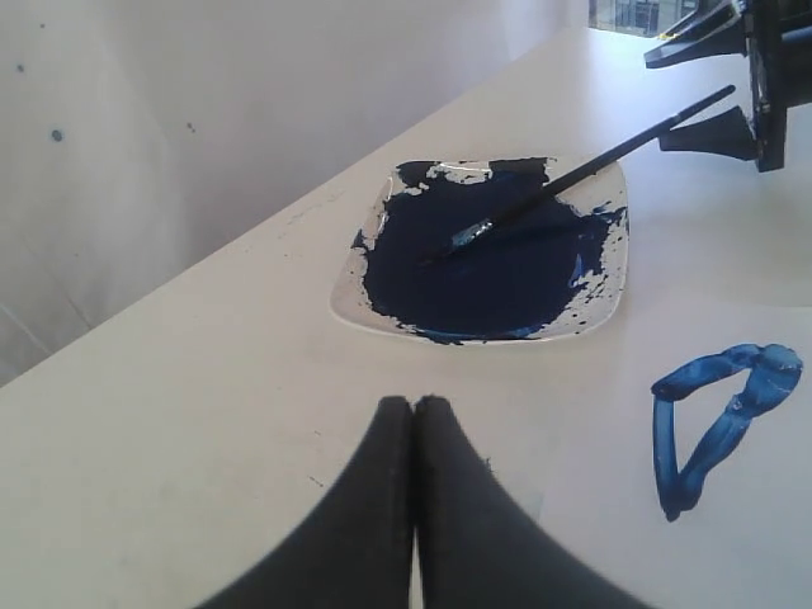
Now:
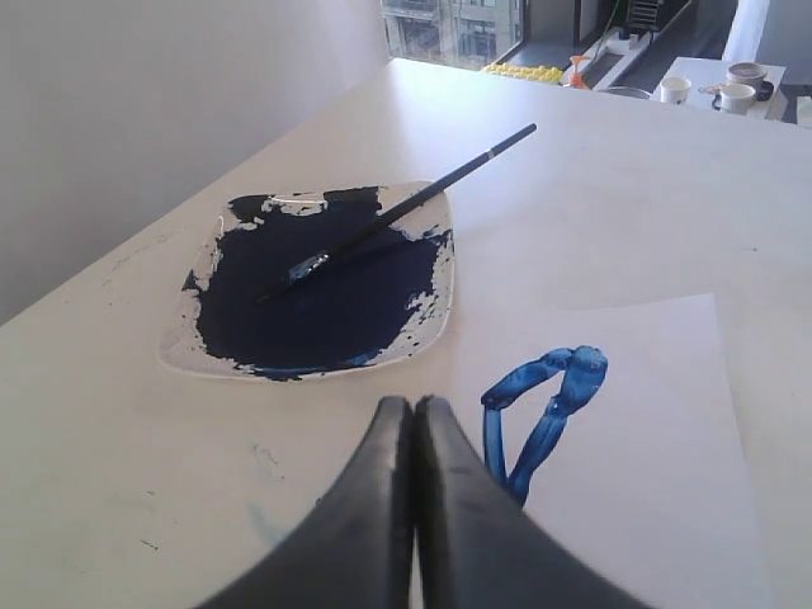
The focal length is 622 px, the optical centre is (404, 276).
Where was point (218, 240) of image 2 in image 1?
[385, 202]
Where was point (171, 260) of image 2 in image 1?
[340, 219]
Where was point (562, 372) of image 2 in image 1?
[747, 370]
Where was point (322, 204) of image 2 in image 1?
[487, 174]
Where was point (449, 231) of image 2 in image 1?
[623, 209]
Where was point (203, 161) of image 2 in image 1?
[372, 126]
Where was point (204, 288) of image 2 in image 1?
[371, 248]
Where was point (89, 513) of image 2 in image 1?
[264, 443]
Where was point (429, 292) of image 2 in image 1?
[597, 271]
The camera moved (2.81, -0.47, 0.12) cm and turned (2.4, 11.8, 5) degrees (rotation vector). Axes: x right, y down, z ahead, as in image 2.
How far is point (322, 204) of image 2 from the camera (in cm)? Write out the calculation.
Match in image 1: (487, 174)
Lens distortion: small
With the camera's turn undone = (487, 174) rotated by (-2.4, -11.8, -5) degrees = (350, 200)
Disparity in x = 350 − 322 = 28 px
Pixels from centre = 350 − 404 = -54 px
Depth = (focal length × move right − pixels from centre × move ahead) / disparity = (622 × 2.81 − (-54) × 0.12) / 28 = (1747.82 − (-6.48)) / 28 = 1754.3 / 28 = 62.7 cm
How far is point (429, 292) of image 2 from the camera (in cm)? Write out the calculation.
Match in image 1: (597, 271)
Lens distortion: small
With the camera's turn undone = (597, 271) rotated by (-2.4, -11.8, -5) degrees = (463, 286)
Disparity in x = 463 − 429 = 34 px
Pixels from centre = 463 − 404 = 59 px
Depth = (focal length × move right − pixels from centre × move ahead) / disparity = (622 × 2.81 − 59 × 0.12) / 34 = (1747.82 − 7.08) / 34 = 1740.74 / 34 = 51.2 cm
